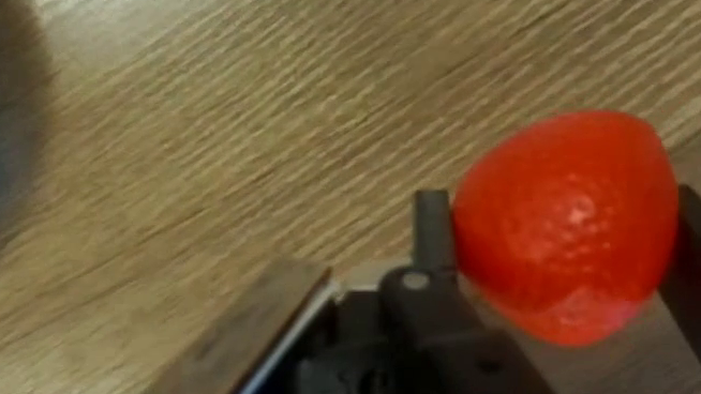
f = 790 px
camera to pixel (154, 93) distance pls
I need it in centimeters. 23.0 centimeters, roughly.
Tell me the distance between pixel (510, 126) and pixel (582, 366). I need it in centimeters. Roughly 7.8 centimeters in a straight line.
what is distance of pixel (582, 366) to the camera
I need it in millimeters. Its depth is about 238 millimeters.
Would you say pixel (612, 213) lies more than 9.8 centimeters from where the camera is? yes
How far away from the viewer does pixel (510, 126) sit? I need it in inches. Approximately 8.8 inches.
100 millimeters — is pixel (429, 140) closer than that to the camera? no
